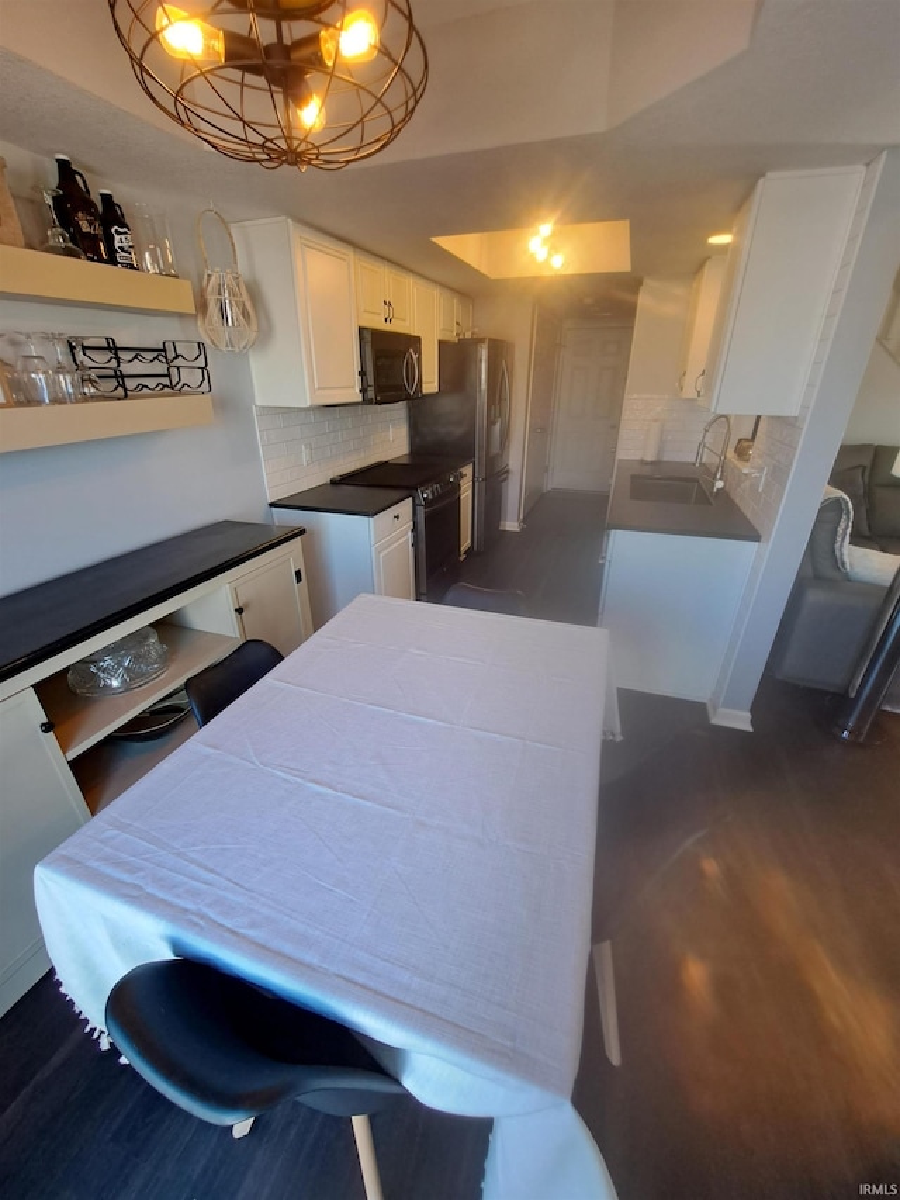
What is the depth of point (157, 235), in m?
1.727
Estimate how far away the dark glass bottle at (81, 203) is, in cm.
151.1
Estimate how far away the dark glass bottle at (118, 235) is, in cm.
161.7
